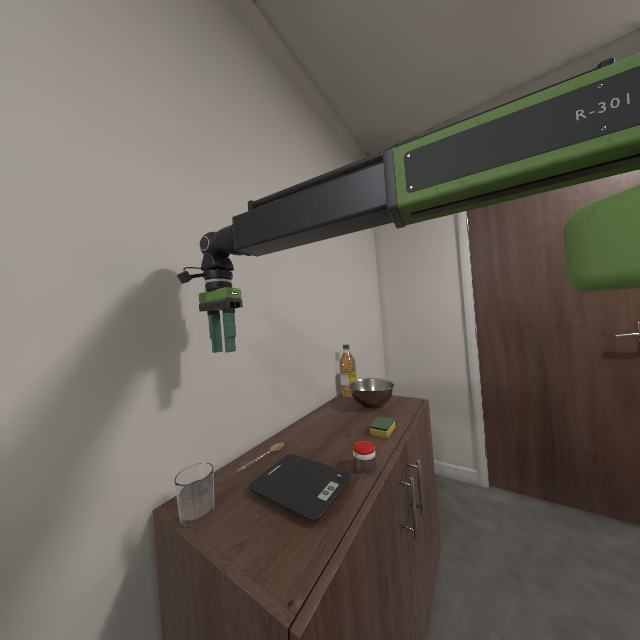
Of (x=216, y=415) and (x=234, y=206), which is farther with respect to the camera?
(x=234, y=206)

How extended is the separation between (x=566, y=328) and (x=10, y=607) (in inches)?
87.33

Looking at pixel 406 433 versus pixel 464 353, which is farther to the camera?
pixel 464 353

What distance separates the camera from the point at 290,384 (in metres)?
1.002

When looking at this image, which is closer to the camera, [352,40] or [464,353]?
[352,40]

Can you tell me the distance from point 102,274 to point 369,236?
1720 mm

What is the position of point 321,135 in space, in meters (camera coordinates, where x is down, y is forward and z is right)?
(-1.063, 1.364, 0.009)

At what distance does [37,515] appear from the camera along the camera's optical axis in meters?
0.425

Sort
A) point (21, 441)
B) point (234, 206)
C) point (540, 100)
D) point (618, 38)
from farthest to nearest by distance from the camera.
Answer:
point (618, 38) → point (234, 206) → point (21, 441) → point (540, 100)

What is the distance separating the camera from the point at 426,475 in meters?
0.994

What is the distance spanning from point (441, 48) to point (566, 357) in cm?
180.3

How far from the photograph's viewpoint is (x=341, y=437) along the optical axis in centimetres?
84.1

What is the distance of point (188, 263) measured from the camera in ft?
2.229

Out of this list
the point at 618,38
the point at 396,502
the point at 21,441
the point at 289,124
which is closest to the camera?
the point at 21,441

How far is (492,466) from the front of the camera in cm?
159.6

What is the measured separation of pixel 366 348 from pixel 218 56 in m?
1.568

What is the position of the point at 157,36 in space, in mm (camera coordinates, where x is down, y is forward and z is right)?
(-780, 651, -447)

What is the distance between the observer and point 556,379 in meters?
1.404

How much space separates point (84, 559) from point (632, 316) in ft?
7.496

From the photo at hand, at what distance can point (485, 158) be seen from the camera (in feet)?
1.009

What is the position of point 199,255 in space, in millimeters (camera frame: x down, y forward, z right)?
(-193, 708, -361)

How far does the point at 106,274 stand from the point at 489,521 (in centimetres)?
208.1

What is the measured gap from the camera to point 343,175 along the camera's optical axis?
17.57 inches
